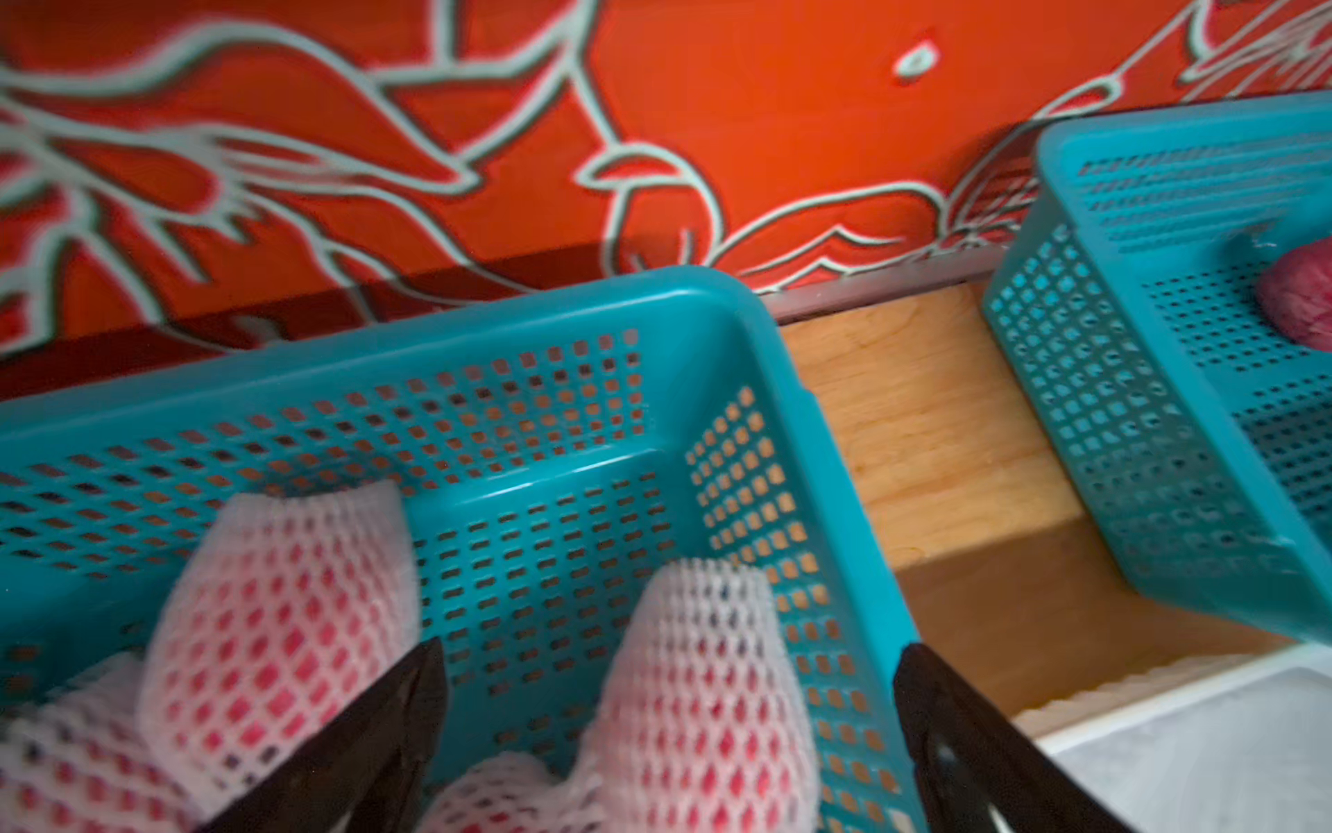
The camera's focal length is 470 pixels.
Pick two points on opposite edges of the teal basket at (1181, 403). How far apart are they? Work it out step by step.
True size ≈ 25.1 cm
Edges: (1158, 111), (1158, 598)
Size in pixels = 598 − 111 = 487 px
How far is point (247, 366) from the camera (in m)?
0.16
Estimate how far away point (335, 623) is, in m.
0.16
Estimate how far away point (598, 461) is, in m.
0.26
